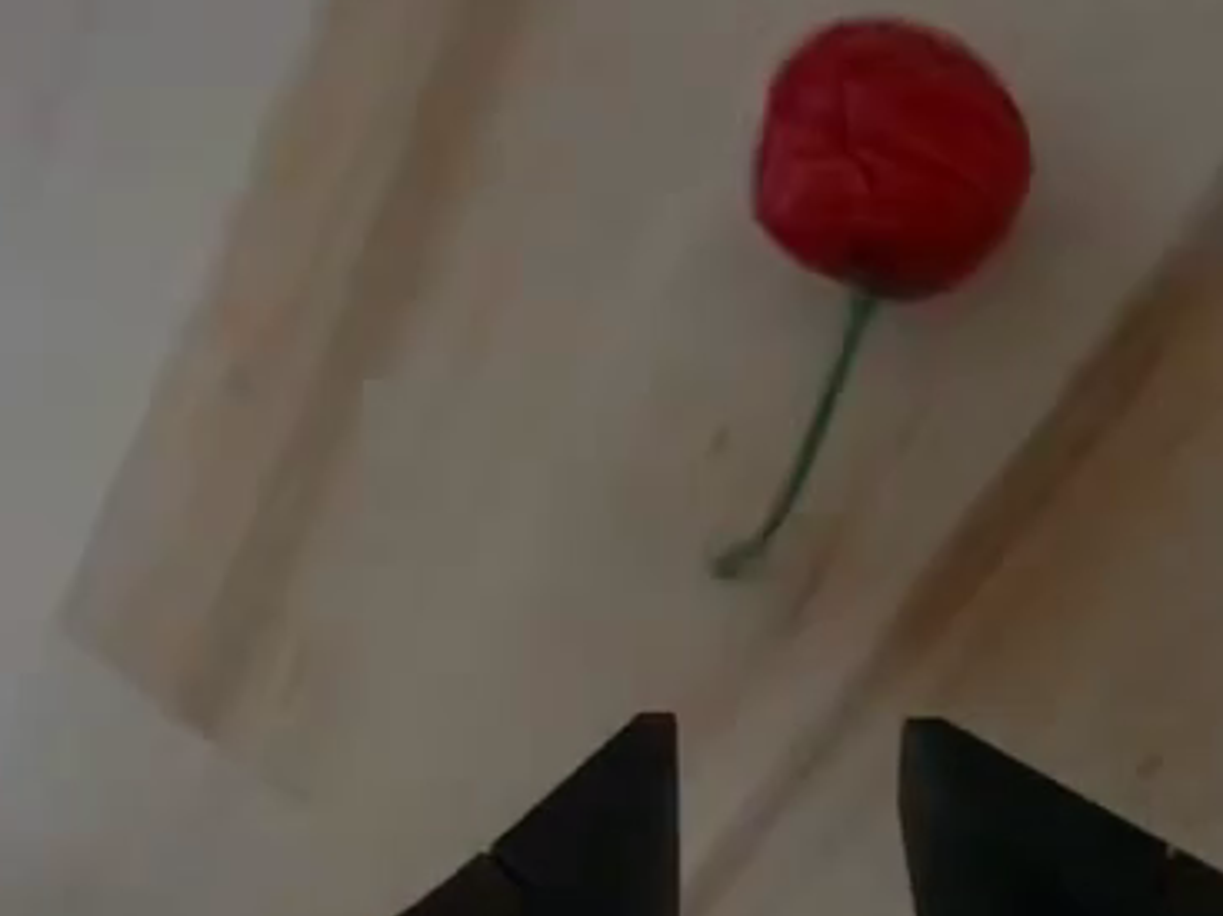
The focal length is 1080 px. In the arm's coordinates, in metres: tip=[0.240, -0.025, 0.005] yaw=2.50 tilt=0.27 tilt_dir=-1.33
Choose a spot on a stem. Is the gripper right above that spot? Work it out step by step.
Stem: at (744, 551)
Going straight down, the gripper lands at: (810, 724)
Offset right in the image ≈ -0.008 m
Offset up in the image ≈ 0.020 m
Image right, in the arm's axes = (cos(yaw), sin(yaw)) = (cos(2.50), sin(2.50)) = (-0.801, 0.598)
Image up, in the arm's axes = (-sin(yaw), cos(yaw)) = (-0.598, -0.801)
Move = offset right × image right + offset up × image up = -0.008 × (-0.801, 0.598) + 0.020 × (-0.598, -0.801) = (-0.006, -0.021) m
Target = tip + move = (0.240, -0.025) + (-0.006, -0.021) = (0.234, -0.046) m
Length of the move = √((-0.006)² + (-0.021)²) = 0.022 m
Lined up (within 0.02 m)? 0.022 ≥ 0.02, so no
